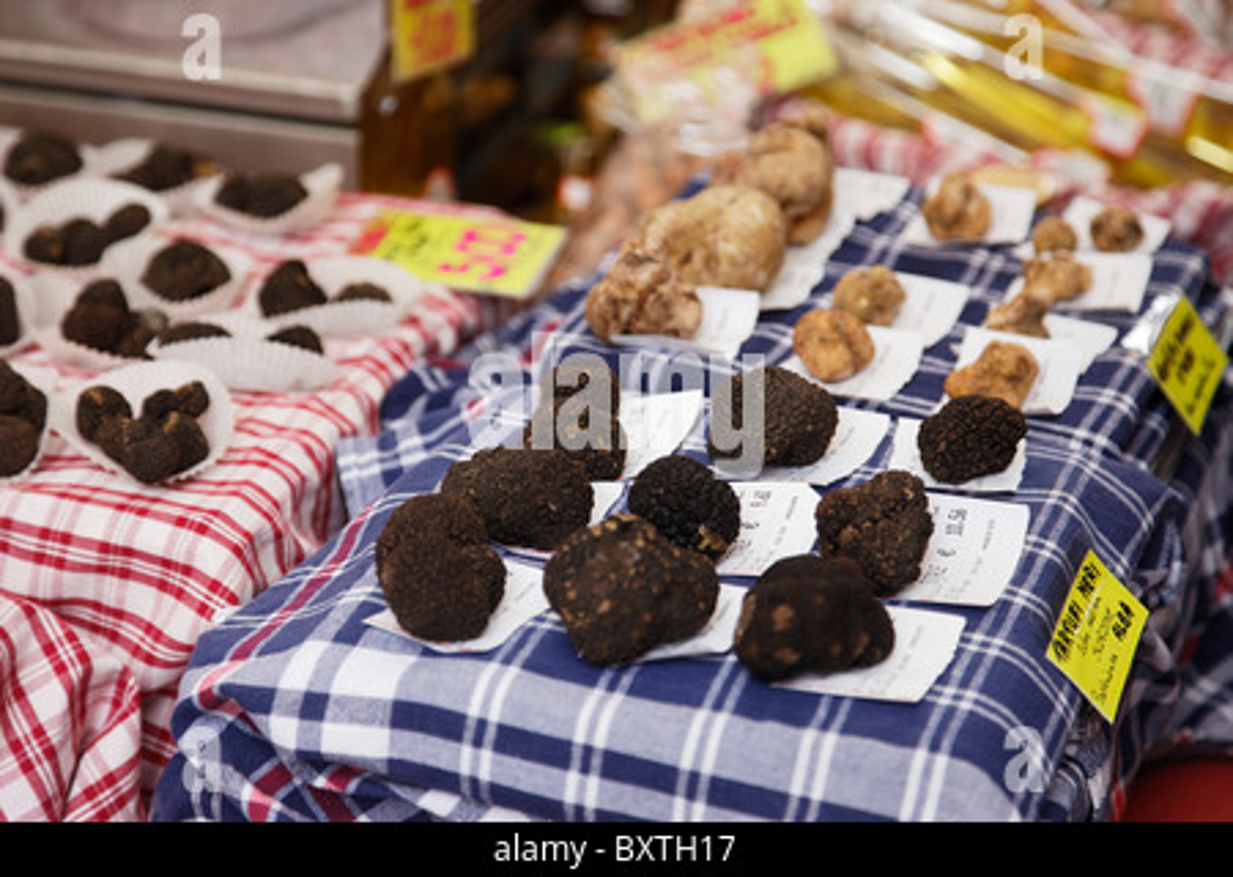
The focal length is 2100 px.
**Question:** the price tag with text seen at (464, 250) vs the white paper price card seen at (902, 664), which is further away
**Answer:** The price tag with text, by depth.

**Question:** What is the depth value of the large dark truffle seen at (628, 590) (inches)?
**Answer:** Maybe 25.3in.

**Question:** Is the spot at (590, 428) farther from the camera than the spot at (976, 132)? Reply YES or NO.
**Answer:** NO.

**Question:** Check whether the distance from the camera to the spot at (735, 393) exceeds 70in. Reply YES or NO.
**Answer:** NO.

**Question:** Checking: how far is the price tag with text seen at (464, 250) from the large dark truffle seen at (628, 590) (inches)?
**Answer:** Just about 15.9in.

